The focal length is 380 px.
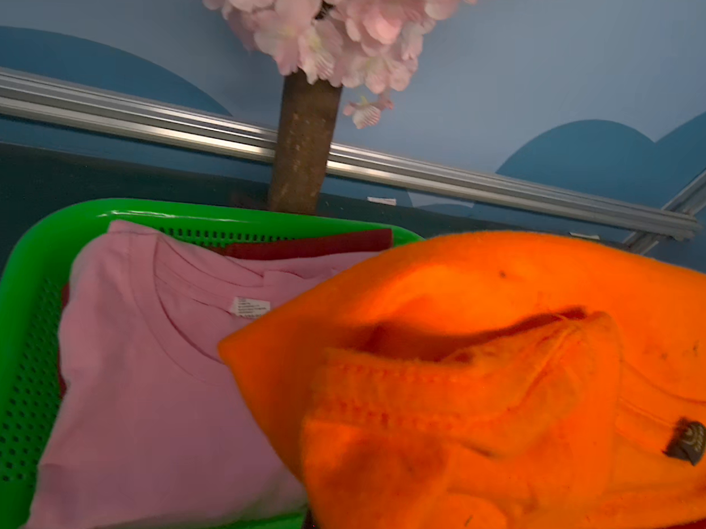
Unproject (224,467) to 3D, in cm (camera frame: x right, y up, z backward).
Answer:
(-8.6, -12.8, -26.1)

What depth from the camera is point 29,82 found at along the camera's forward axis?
1.285 feet

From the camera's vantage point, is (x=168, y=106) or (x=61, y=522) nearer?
(x=61, y=522)

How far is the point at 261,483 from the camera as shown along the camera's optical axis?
264 millimetres

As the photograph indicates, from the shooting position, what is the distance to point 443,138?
53.7cm

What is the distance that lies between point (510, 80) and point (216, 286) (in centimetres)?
42.5

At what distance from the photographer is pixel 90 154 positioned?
451mm

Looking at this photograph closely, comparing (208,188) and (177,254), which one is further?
(208,188)

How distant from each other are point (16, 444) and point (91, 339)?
0.214ft

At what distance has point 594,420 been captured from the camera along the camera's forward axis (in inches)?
3.95

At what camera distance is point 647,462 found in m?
0.149

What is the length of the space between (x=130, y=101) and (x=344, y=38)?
0.300 meters

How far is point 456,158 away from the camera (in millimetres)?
567

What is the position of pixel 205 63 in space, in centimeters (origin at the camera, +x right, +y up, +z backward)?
(-16.4, 21.1, -43.1)

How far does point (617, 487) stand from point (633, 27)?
0.515 m

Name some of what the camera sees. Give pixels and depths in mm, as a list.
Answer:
- light pink folded tee (155,382): 269 mm

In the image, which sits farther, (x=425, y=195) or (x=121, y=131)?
(x=425, y=195)

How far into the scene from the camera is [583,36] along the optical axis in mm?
447
